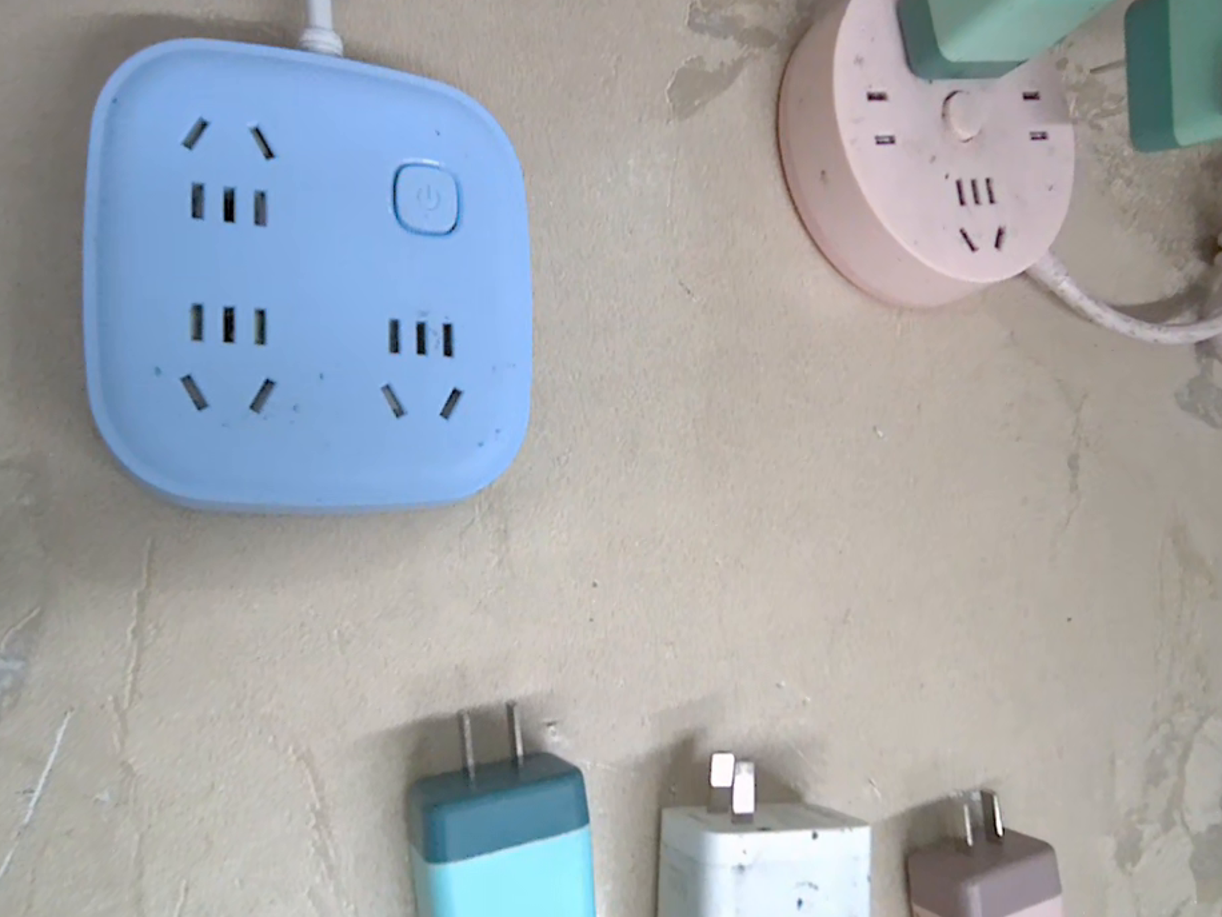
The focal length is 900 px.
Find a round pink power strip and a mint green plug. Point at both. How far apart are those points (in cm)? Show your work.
Round pink power strip: pixel (930, 174), depth: about 27.9 cm
Mint green plug: pixel (1206, 12), depth: about 25.1 cm
Gap in the image plane: about 7.5 cm
Depth gap = 27.9 - 25.1 = 2.8 cm
Straight-line distance = sqrt(gap in the image plane^2 + depth gap^2) = sqrt(7.5^2 + 2.8^2) = 8.0 cm
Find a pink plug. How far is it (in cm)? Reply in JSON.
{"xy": [983, 880], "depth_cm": 27.2}
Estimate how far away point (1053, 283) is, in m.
0.313
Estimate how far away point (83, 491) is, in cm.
20.2
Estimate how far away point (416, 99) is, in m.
0.199
